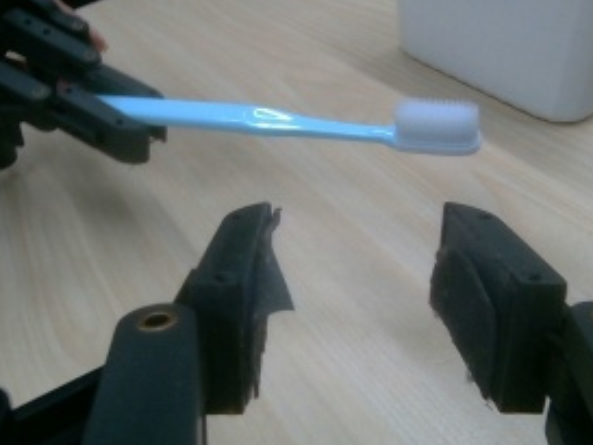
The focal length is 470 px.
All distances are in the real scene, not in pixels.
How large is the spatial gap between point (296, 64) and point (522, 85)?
15.7 centimetres

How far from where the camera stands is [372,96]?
0.983ft

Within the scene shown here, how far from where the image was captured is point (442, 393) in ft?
0.562

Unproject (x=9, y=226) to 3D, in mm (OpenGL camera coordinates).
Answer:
(-161, -2, -269)

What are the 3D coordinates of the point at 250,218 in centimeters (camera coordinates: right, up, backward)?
(-0.9, 0.1, -9.5)

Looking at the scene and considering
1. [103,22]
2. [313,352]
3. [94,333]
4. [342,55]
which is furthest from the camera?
[103,22]

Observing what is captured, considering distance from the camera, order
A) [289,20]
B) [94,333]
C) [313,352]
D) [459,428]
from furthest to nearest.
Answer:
[289,20]
[94,333]
[313,352]
[459,428]

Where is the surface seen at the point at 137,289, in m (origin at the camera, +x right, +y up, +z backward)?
(-0.074, -0.032, -0.225)

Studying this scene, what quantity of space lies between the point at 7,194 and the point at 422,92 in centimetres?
26.3

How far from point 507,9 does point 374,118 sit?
0.298 feet

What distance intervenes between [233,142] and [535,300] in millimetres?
239

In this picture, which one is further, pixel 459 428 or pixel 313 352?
pixel 313 352

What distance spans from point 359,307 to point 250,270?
13.1cm

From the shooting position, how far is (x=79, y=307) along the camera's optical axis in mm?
224

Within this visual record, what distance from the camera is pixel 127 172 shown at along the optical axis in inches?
11.21

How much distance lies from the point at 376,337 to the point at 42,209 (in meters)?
0.205

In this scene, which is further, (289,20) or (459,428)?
(289,20)

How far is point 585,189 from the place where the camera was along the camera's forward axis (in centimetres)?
22.3

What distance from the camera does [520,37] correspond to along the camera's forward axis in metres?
0.238

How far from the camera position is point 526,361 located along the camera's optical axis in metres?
0.075

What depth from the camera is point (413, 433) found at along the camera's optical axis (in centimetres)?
16.4

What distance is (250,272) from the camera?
77mm

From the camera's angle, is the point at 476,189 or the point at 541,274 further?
the point at 476,189
